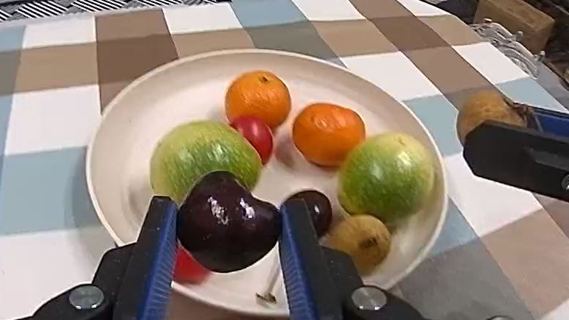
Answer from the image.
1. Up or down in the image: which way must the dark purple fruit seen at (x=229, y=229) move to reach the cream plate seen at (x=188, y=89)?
up
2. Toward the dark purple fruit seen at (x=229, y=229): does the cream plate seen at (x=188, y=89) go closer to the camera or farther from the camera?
closer
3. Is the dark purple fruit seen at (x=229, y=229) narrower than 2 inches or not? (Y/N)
Y
